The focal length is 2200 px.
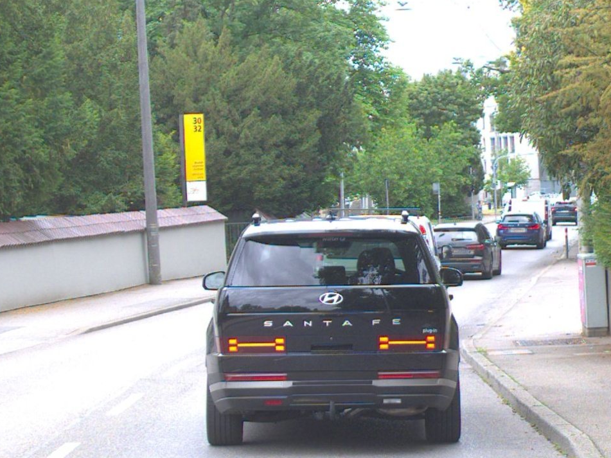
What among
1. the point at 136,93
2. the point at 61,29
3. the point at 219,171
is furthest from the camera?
the point at 219,171

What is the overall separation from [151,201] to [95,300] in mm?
16388

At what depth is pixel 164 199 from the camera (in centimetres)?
6471

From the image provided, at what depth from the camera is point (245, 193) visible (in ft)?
254

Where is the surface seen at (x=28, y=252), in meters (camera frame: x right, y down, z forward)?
(-5.71, 0.48, 45.48)

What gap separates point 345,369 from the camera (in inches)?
597

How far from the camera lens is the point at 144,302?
155 ft

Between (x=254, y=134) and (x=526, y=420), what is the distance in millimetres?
60332

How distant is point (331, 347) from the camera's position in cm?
1515

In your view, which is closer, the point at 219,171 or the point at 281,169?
the point at 219,171

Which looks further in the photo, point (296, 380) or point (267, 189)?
point (267, 189)

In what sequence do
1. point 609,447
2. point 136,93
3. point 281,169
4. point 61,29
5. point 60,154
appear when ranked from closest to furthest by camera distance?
point 609,447, point 60,154, point 61,29, point 136,93, point 281,169

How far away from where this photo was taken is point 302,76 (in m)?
77.6

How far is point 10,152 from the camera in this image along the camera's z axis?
147 feet

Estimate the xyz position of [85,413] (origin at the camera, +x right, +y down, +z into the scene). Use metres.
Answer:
(-1.97, 1.64, 19.76)

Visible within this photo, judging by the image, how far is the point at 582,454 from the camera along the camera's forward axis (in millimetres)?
15305

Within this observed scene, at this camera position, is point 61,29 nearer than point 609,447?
No

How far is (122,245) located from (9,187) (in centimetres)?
830

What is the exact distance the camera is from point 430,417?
15467 mm

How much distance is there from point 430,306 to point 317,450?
4.76 ft

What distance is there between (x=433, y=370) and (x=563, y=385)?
581cm

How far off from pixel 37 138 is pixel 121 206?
1326 centimetres

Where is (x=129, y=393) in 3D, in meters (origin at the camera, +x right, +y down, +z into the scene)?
(-1.80, 1.67, 22.47)
